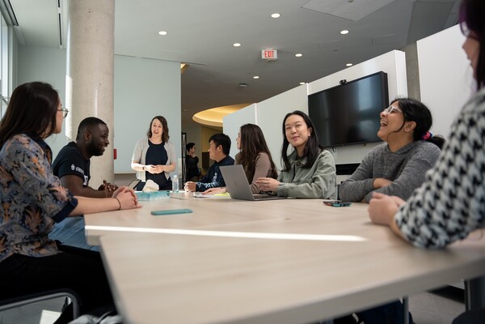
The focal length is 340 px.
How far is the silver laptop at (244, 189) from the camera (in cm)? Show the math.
Edge pixels: (220, 167), (283, 198)
Actual span ≈ 40.1 cm
Apparent span = sqrt((283 - 220)^2 + (198 - 167)^2) = 70 px
Distance = focal length * actual span / apparent span = 340 * 40.1 / 70 = 194.8 cm
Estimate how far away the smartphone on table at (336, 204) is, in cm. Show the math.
Edge pixels: (323, 203), (351, 203)
Actual span ≈ 12.4 cm
Apparent span = 351 - 323 = 28 px
Distance = focal length * actual span / apparent span = 340 * 12.4 / 28 = 150.6 cm
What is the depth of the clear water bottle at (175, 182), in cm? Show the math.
Edge pixels: (175, 174), (176, 192)
Actual span ≈ 15.7 cm
Apparent span = sqrt((176 - 175)^2 + (192 - 174)^2) = 18 px
Distance = focal length * actual span / apparent span = 340 * 15.7 / 18 = 296.6 cm
